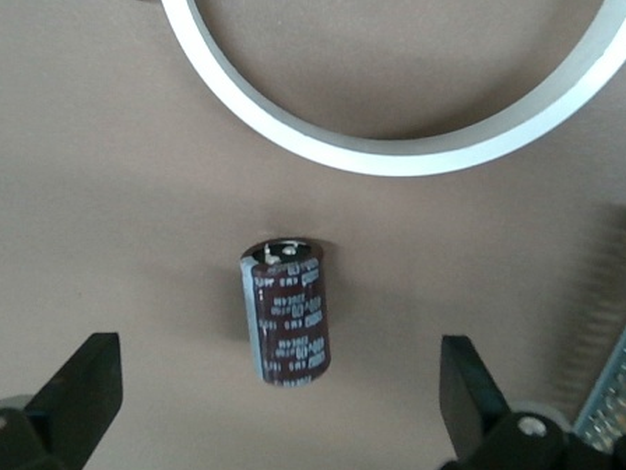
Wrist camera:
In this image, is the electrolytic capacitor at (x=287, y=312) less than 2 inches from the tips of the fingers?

yes

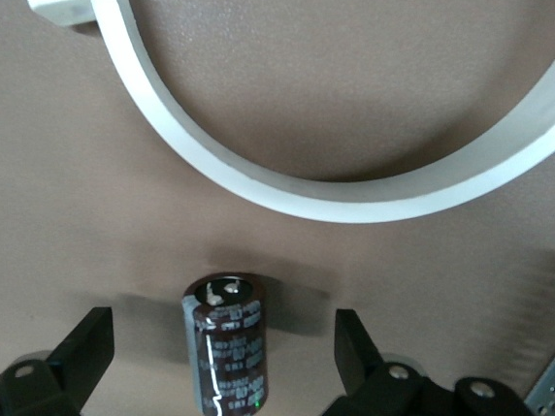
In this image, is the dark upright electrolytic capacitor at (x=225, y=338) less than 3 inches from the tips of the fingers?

yes

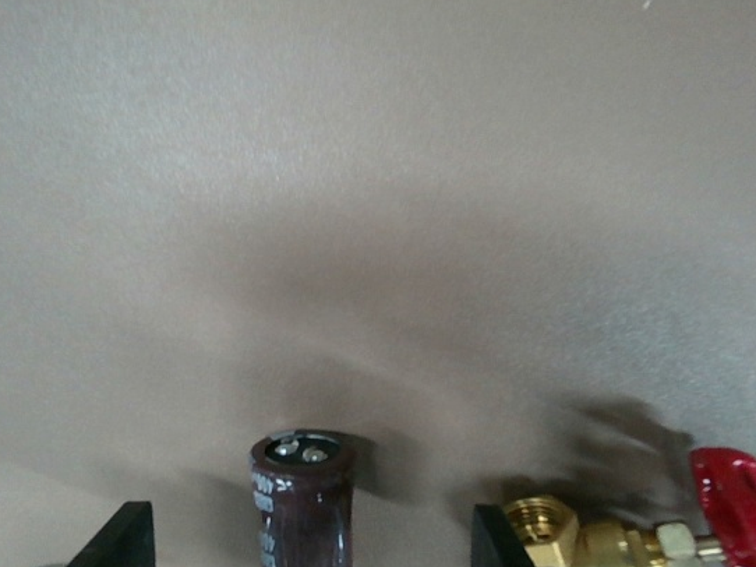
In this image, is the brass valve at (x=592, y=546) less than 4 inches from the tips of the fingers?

yes

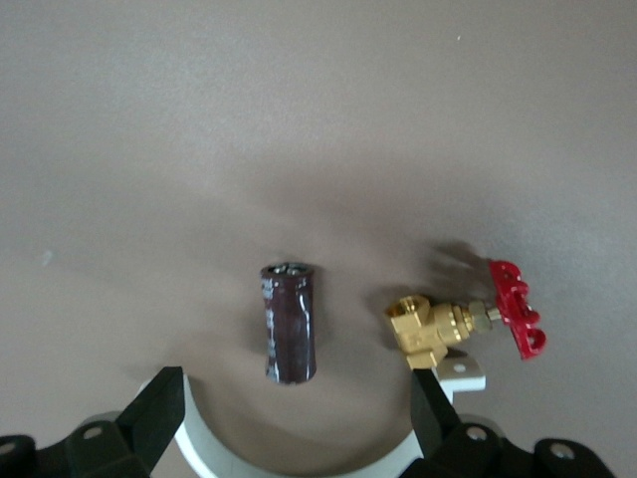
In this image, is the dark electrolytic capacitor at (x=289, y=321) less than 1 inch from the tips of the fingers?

no

